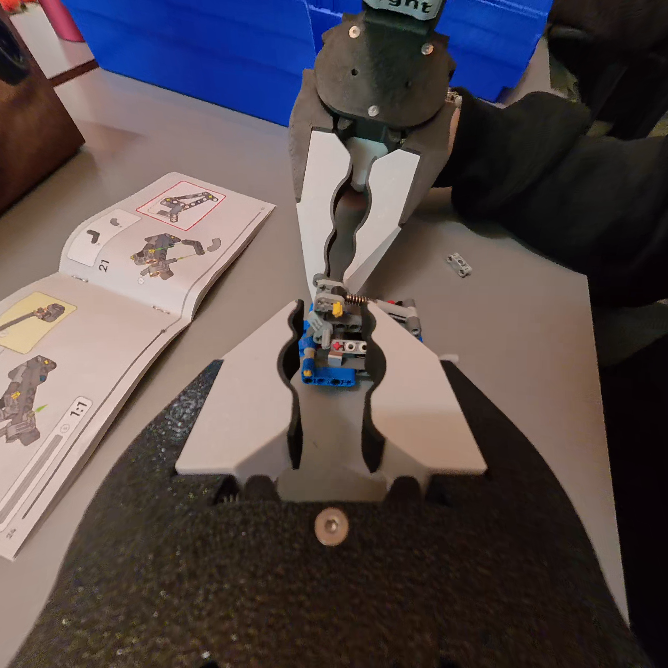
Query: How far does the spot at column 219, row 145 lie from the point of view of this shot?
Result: Maybe 11 inches.
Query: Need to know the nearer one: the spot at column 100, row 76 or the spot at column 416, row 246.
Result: The spot at column 416, row 246 is closer to the camera.
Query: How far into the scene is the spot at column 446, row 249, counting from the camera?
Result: The spot at column 446, row 249 sits about 10 inches away.
